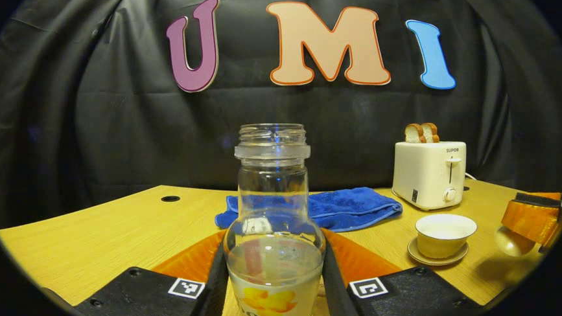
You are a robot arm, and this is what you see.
[INFO] more distant of the wooden worktop at (120,235) / point (153,220): point (153,220)
[INFO] lens-to-white toaster at (430,173) distance: 331 mm
[INFO] camera proximity the blue towel at (343,206) vs point (250,237): point (250,237)
[INFO] the blue towel at (343,206)–the wooden worktop at (120,235) distance: 425 mm
[INFO] nearer to lens (point (216,244) / point (158,52)): point (216,244)
